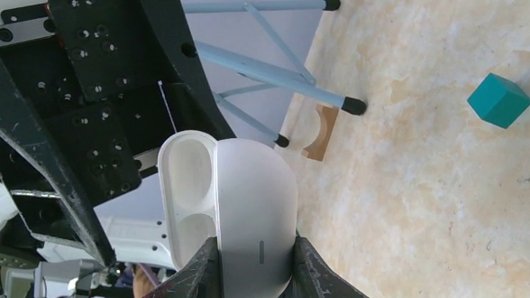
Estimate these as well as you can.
Vertical direction in the photo, the white charging case at <256, 216> to the teal cube at <499, 99>: up.
In order to be centred horizontally, the teal cube at <499, 99> would have to be shifted to the left.
In this photo, the way the white charging case at <256, 216> must go, left or right, to reach the teal cube at <499, 99> is right.
the teal cube at <499, 99> is the destination; in depth from the camera, the white charging case at <256, 216> goes farther
